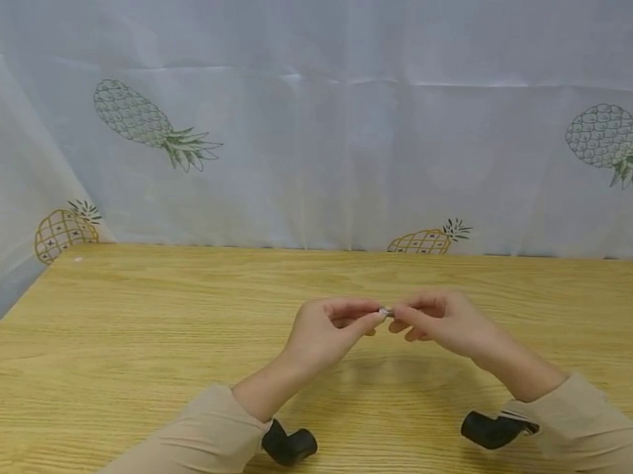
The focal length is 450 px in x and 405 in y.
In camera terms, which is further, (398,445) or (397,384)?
(397,384)

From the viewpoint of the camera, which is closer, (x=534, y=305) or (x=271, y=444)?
(x=271, y=444)

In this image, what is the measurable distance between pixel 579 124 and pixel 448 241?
0.806ft

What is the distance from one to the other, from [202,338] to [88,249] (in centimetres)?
28.7

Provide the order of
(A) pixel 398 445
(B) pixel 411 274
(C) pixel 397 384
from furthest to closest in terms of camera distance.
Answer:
(B) pixel 411 274
(C) pixel 397 384
(A) pixel 398 445

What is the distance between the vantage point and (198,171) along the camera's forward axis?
24.78 inches

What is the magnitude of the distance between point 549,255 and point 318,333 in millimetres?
468

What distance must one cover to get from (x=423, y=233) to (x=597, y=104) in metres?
0.290

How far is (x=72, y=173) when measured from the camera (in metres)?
0.657

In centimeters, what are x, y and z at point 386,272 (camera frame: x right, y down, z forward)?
(10.5, 6.0, 66.3)

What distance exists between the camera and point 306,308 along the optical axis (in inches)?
17.09

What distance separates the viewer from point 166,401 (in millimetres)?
482

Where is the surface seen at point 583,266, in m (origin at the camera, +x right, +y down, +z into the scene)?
(0.417, 0.051, 0.662)

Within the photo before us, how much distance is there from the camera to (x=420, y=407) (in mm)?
464

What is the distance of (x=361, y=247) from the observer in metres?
0.708

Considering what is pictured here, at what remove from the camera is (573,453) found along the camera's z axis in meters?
0.324

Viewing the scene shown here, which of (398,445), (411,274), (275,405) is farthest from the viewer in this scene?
(411,274)

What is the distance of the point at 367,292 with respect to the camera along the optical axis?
620 millimetres

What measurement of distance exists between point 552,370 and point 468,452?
14.3cm

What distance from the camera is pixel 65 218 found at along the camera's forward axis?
2.296ft

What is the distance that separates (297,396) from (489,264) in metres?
0.378

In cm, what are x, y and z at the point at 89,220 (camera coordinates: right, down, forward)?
(-32.4, -2.5, 69.1)
